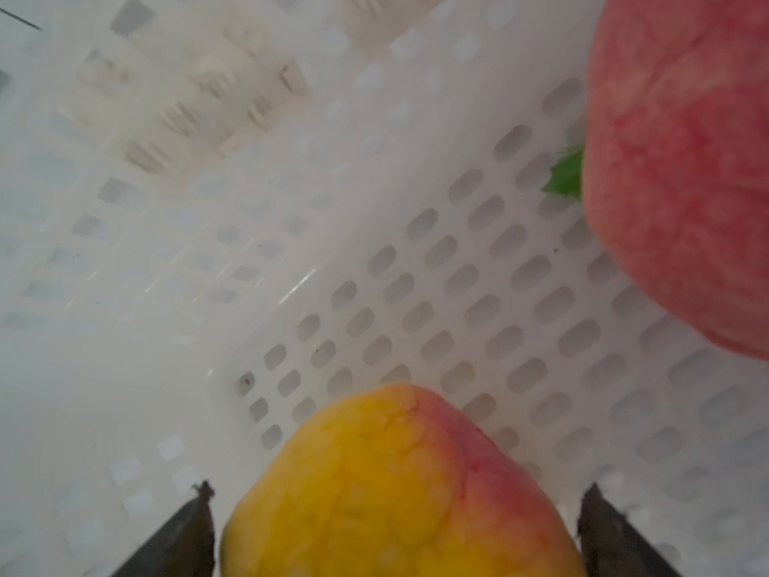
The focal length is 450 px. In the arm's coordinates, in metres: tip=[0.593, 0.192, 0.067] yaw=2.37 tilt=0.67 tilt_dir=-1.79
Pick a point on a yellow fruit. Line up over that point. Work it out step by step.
Yellow fruit: pixel (400, 556)
Going straight down, the gripper lands at: (400, 522)
Offset right in the image ≈ 0.011 m
Offset up in the image ≈ 0.008 m, ignoring height (the point only appears below the landing spot because of the viewpoint)
Image right, in the arm's axes = (cos(yaw), sin(yaw)) = (cos(2.37), sin(2.37)) = (-0.717, 0.697)
Image up, in the arm's axes = (-sin(yaw), cos(yaw)) = (-0.697, -0.717)
Move = offset right * image right + offset up * image up = 0.011 * (-0.717, 0.697) + 0.008 * (-0.697, -0.717) = (-0.013, 0.002) m
Target = tip + move = (0.593, 0.192) + (-0.013, 0.002) = (0.580, 0.194) m
Length of the move = sqrt((-0.013)^2 + 0.002^2) = 0.013 m
Lined up already (within 0.02 m)? 0.013 < 0.02, so yes
